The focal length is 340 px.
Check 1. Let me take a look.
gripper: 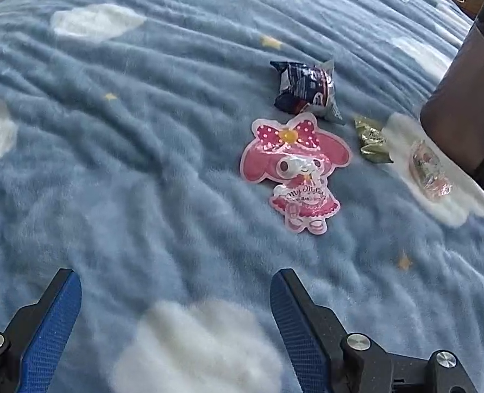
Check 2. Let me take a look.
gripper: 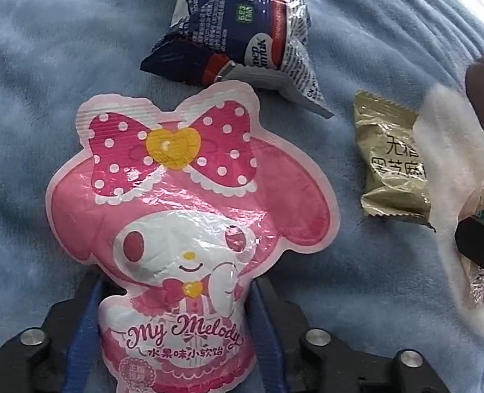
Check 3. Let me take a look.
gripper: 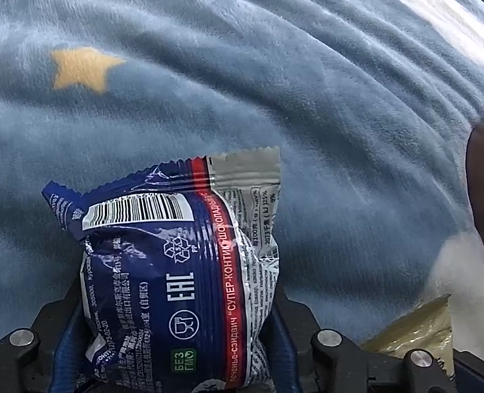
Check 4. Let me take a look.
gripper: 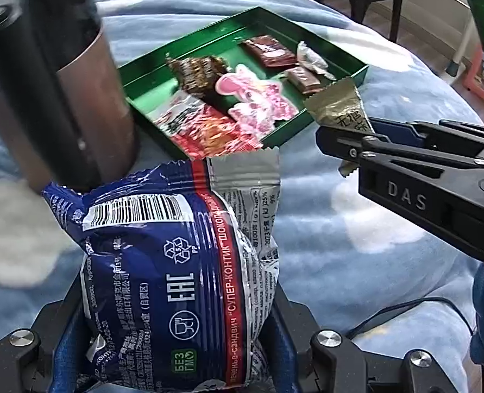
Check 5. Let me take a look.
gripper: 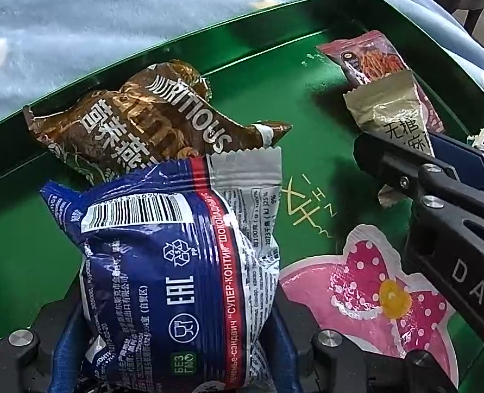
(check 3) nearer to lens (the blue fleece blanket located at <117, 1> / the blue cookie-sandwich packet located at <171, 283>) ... the blue cookie-sandwich packet
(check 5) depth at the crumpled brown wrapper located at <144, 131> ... 11cm
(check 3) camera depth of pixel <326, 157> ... 14cm
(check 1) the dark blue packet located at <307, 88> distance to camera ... 33cm
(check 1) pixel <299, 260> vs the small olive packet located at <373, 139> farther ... the small olive packet located at <373, 139>
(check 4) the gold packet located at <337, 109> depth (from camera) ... 20cm
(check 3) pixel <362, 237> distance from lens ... 13cm
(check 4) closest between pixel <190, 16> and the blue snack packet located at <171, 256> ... the blue snack packet located at <171, 256>
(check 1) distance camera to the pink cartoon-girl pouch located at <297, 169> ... 29cm
